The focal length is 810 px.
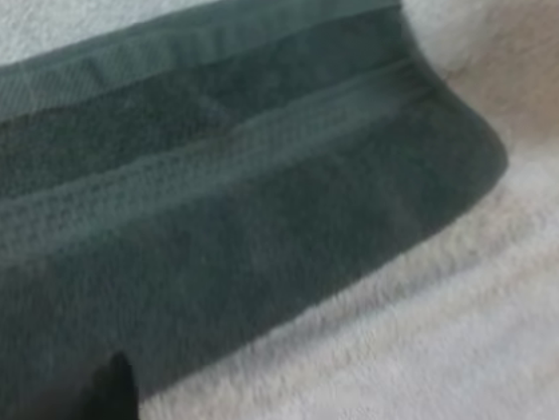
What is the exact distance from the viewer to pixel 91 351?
31.6 cm

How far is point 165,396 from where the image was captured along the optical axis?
325 millimetres

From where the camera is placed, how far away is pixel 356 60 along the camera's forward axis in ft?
1.350

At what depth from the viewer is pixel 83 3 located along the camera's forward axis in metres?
0.349

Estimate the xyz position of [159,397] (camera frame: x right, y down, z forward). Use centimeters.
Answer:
(-4.6, 7.3, 32.4)

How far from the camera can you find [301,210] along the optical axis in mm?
373

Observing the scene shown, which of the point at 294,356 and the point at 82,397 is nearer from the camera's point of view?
the point at 82,397

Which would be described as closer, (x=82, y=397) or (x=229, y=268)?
(x=82, y=397)

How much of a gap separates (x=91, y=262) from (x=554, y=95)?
0.300 meters

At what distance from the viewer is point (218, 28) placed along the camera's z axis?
0.378 m

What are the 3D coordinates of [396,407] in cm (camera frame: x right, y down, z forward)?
(5.3, 9.0, 37.3)

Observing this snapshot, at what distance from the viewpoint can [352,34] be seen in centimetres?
41.5

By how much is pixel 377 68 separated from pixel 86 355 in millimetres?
204

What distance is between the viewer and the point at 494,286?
1.374 ft

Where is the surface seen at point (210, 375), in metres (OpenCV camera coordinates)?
(-0.028, 0.067, 0.336)

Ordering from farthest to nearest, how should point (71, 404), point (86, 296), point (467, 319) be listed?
point (467, 319), point (86, 296), point (71, 404)

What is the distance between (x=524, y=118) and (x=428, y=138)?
3.19 inches

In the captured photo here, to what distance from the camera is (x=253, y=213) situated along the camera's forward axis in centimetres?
36.2

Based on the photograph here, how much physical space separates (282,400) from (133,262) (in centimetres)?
8.6

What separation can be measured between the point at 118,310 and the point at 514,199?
0.753ft

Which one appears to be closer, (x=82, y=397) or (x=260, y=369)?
(x=82, y=397)

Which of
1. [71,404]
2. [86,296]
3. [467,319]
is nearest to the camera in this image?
[71,404]

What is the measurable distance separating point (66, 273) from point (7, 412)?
5.4cm
